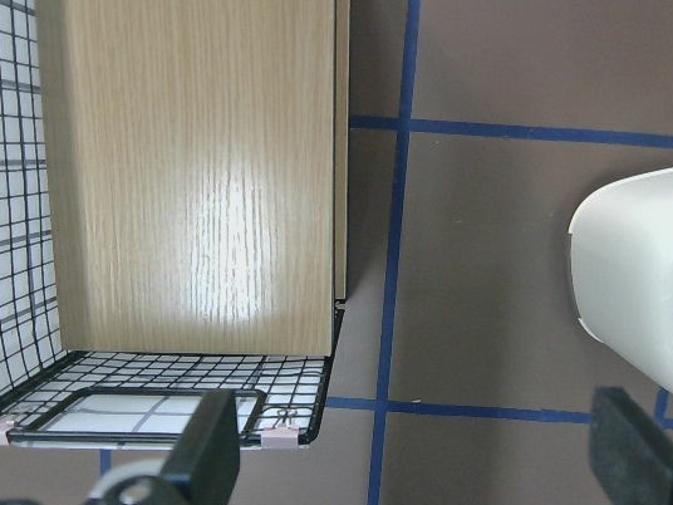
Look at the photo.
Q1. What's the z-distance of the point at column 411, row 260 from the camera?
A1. ~47 cm

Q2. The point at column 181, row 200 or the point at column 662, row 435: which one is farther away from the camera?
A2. the point at column 181, row 200

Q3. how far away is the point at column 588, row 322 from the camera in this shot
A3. ~45 cm

